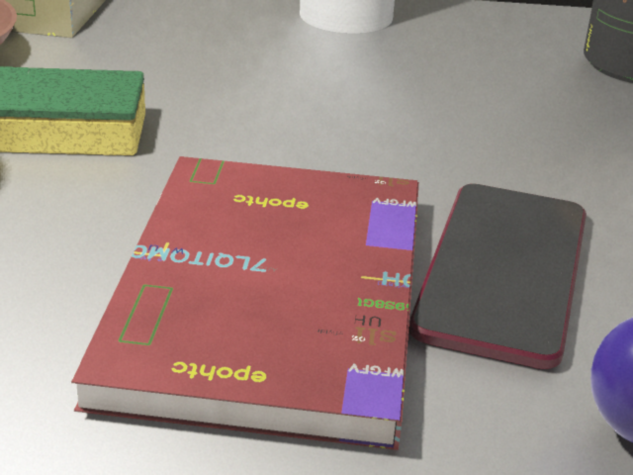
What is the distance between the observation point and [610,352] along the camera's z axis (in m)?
0.434

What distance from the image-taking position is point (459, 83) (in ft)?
2.487

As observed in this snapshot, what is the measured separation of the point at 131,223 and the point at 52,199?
51 mm

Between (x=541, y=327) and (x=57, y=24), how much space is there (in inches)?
17.96

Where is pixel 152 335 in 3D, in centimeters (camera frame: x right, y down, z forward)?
(-7.2, 4.3, 47.1)

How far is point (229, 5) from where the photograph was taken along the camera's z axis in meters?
0.866

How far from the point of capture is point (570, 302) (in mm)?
525

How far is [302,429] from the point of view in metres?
0.445

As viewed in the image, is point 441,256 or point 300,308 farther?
point 441,256

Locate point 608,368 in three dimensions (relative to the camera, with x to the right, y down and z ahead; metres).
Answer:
(0.118, 0.053, 0.432)

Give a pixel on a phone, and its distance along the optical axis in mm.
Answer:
(502, 277), 539 mm

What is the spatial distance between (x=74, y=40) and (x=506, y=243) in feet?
1.274

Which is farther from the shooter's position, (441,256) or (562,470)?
(441,256)

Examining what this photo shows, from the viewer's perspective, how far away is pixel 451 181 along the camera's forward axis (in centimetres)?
63.7

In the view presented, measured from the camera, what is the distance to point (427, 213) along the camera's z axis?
1.983 feet

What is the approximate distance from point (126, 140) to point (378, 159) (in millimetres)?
153

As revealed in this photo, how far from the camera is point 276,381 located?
0.449 metres

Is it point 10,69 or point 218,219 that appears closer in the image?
point 218,219
